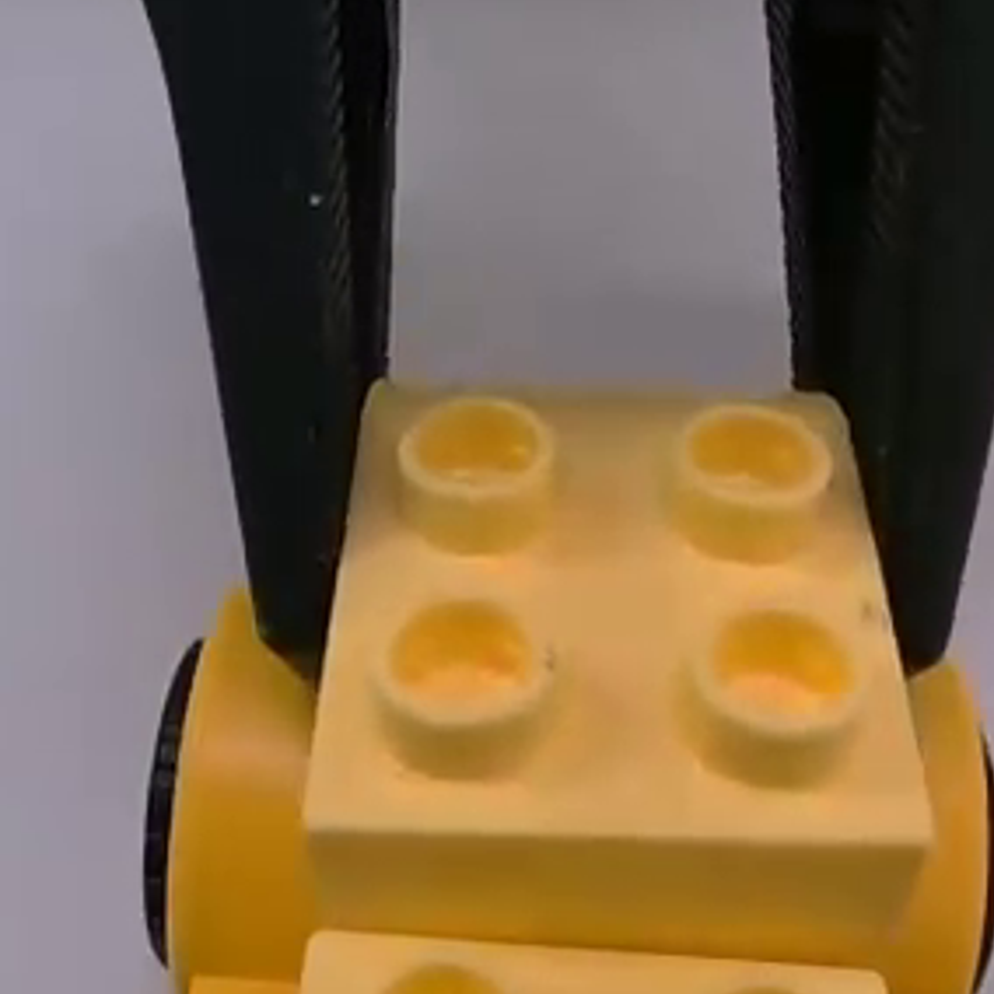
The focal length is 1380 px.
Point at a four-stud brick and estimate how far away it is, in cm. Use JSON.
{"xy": [617, 803], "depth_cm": 7.4}
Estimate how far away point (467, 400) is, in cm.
9.0
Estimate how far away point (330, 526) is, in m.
0.083
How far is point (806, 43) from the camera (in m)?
0.117
